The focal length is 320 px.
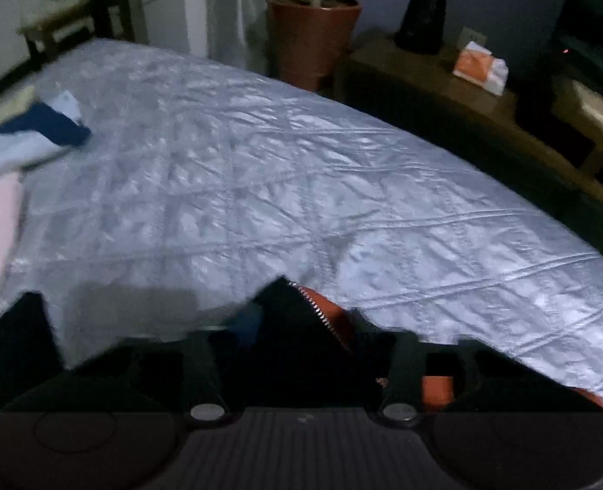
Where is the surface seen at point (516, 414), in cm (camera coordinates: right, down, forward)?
(4.3, 3.4, 4.8)

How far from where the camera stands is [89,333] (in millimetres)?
157

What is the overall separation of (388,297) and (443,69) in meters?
0.74

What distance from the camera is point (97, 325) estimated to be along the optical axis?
16.1cm

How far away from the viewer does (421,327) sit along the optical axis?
6.67 inches

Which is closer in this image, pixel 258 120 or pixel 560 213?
pixel 258 120

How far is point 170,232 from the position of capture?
0.20 m

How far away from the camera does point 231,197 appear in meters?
0.21

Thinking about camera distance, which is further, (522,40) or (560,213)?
(522,40)

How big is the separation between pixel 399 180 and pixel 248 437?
214mm

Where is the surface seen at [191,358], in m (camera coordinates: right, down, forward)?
(-0.029, 0.030, 0.078)

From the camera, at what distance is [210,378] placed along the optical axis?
7.0 cm

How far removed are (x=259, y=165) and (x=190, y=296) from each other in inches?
4.31

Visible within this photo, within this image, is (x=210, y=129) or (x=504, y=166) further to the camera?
(x=504, y=166)

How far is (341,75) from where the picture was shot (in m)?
0.70

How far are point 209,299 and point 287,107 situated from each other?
0.620 feet

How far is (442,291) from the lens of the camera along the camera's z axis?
0.18m
